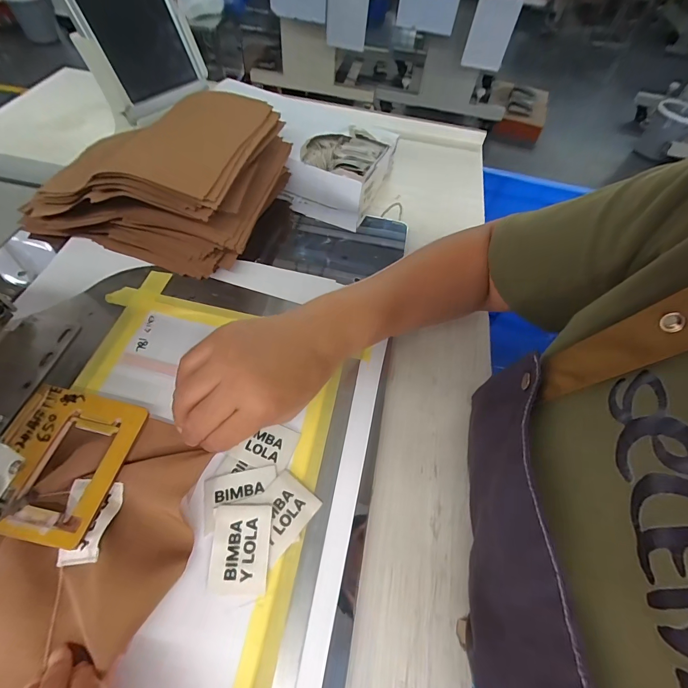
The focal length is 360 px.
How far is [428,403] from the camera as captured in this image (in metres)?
0.366

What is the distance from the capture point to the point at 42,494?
0.865 ft

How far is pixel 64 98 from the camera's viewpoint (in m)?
0.620

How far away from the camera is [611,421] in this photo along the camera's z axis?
19.3cm

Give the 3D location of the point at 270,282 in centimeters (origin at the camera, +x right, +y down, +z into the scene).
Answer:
(-8.4, -7.0, 40.6)

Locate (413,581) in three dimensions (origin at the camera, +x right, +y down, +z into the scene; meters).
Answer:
(0.055, 0.188, 0.281)

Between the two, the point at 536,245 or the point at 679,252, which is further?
the point at 536,245

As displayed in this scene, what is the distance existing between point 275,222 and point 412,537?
40.2cm

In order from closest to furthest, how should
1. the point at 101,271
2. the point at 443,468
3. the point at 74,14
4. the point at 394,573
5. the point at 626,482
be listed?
the point at 626,482 → the point at 394,573 → the point at 443,468 → the point at 101,271 → the point at 74,14

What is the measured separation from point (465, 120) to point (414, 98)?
38.0 centimetres

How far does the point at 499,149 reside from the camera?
7.363 ft

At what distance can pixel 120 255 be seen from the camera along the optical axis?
403mm

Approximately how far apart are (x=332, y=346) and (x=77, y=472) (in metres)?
0.222

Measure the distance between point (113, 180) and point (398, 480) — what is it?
391 millimetres

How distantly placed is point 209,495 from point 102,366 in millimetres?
168

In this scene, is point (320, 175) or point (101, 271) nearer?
point (101, 271)

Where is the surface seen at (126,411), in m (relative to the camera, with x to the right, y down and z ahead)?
(-0.181, 0.056, 0.296)

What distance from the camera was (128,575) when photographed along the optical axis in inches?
9.21

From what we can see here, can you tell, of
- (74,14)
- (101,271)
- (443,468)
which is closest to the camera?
(443,468)

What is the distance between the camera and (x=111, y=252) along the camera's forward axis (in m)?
0.404

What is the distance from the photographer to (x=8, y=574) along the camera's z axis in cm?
23.9

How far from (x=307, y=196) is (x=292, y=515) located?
419 millimetres

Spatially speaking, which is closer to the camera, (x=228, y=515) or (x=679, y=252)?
(x=679, y=252)
